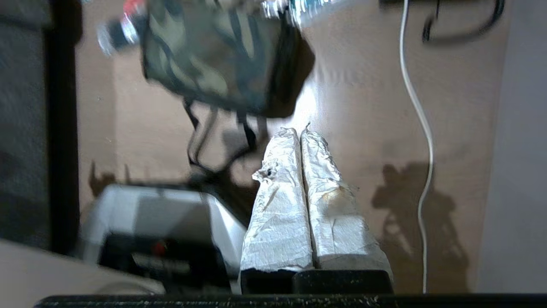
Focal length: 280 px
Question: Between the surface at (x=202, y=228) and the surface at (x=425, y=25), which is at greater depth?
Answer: the surface at (x=425, y=25)

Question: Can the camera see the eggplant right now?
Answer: no

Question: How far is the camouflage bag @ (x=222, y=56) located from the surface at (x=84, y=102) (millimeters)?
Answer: 583 mm

